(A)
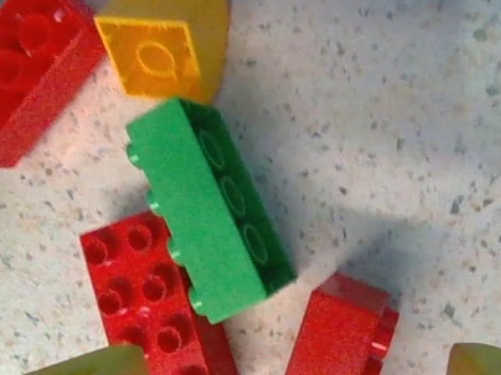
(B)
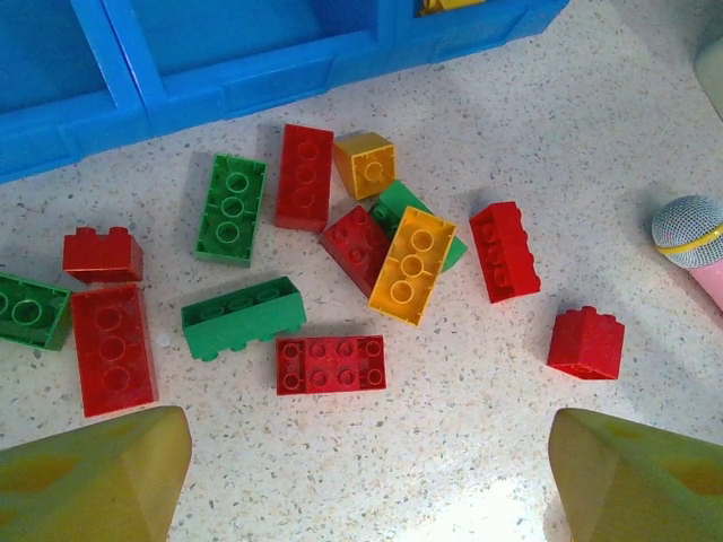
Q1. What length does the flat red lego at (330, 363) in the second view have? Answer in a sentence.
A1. That's around 6.3 centimeters.

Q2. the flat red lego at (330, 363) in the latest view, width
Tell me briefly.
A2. About 3.1 centimeters across.

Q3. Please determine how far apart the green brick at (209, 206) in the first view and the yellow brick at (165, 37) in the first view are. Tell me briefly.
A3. roughly 5.7 centimeters

